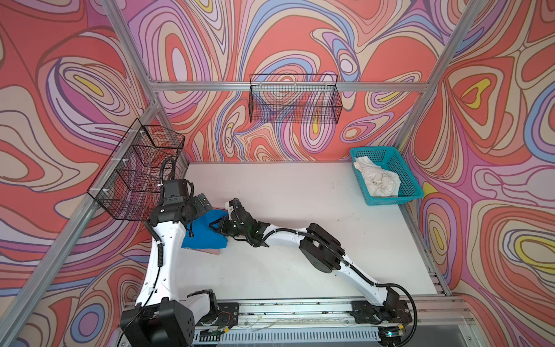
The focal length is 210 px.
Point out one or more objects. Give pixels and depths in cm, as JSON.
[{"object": "aluminium left diagonal frame bar", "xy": [78, 222], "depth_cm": 56.2}, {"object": "aluminium corner frame post", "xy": [135, 50], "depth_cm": 80.6}, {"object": "aluminium right frame post", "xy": [455, 44], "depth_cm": 79.4}, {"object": "aluminium horizontal frame bar", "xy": [155, 86], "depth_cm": 90.4}, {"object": "teal plastic basket", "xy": [389, 158], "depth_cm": 119.5}, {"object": "white crumpled t shirt", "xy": [380, 182], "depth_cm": 109.3}]
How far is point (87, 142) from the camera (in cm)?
62.9
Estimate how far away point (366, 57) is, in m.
0.876
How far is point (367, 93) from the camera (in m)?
0.983
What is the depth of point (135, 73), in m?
0.849
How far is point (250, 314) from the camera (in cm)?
75.8
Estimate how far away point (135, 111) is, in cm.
84.7
